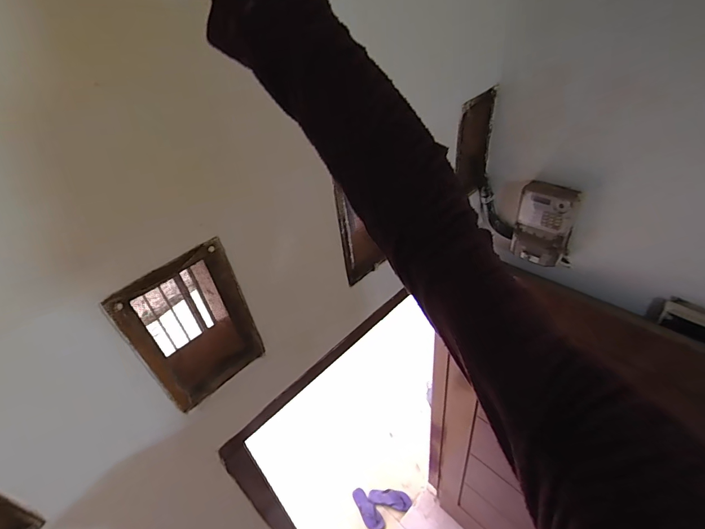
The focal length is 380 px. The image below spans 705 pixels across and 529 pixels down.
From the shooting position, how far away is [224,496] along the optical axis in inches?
28.06

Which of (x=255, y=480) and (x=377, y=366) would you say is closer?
(x=255, y=480)

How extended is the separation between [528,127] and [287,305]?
2.559ft

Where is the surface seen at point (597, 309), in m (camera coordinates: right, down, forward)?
(0.608, 0.113, 0.945)

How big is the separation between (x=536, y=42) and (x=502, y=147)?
28.8cm

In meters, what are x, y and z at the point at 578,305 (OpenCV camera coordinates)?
(0.584, 0.107, 0.984)

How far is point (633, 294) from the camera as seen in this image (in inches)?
37.74

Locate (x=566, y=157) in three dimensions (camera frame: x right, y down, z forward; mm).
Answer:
(483, -242, 860)

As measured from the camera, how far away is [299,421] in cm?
262.7

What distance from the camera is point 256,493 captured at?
34.30 inches

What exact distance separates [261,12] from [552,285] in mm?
1005

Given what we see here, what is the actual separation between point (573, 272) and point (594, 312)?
16.3cm

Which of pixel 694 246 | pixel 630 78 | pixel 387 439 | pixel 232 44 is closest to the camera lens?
pixel 232 44

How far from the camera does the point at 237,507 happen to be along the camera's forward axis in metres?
0.758

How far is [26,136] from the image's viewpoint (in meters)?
0.452

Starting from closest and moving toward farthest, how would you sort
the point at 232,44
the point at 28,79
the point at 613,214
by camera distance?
the point at 232,44
the point at 28,79
the point at 613,214

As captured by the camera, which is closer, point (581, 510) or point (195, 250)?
point (581, 510)

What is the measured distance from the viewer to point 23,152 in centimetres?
45.4

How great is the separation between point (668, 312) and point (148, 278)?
3.379 ft

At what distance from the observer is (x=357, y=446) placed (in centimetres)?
259.7

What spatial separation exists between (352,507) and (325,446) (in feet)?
1.316

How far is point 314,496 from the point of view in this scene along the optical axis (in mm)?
2467

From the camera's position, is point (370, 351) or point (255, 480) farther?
point (370, 351)
